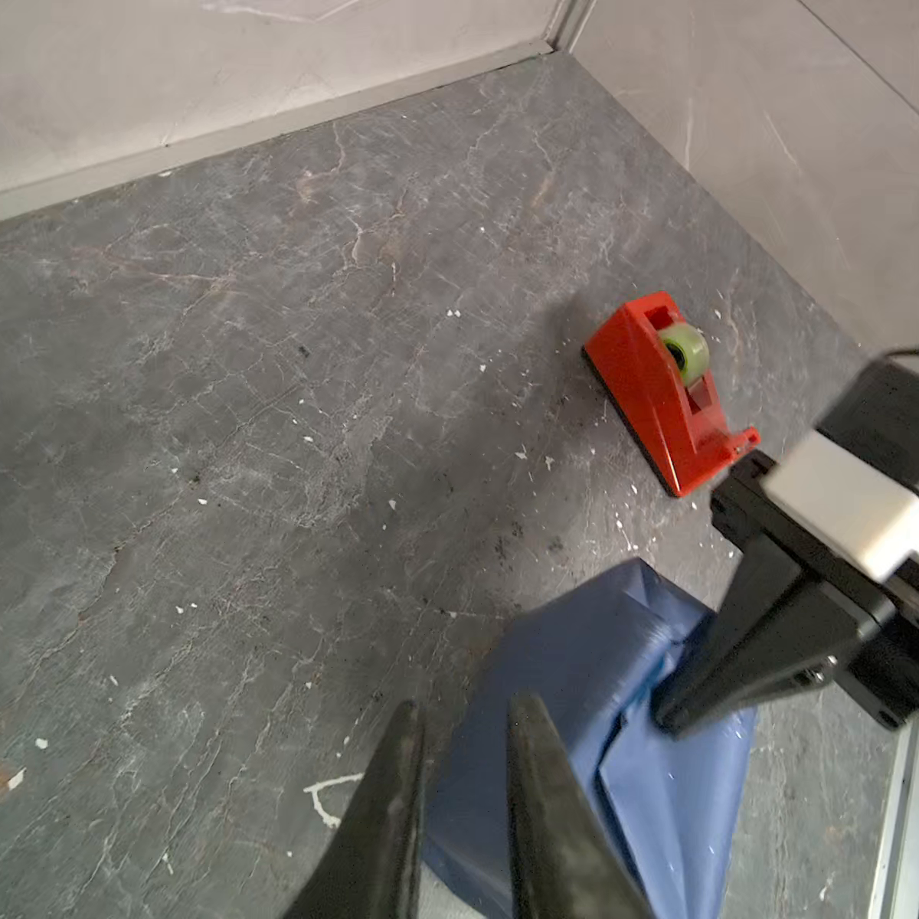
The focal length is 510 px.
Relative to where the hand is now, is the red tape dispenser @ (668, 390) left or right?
Right

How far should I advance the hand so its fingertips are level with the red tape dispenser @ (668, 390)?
32.1 centimetres

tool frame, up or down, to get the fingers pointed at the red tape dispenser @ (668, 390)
Down

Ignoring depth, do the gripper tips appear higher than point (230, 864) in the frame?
Yes

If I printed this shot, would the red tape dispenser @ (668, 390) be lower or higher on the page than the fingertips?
Higher

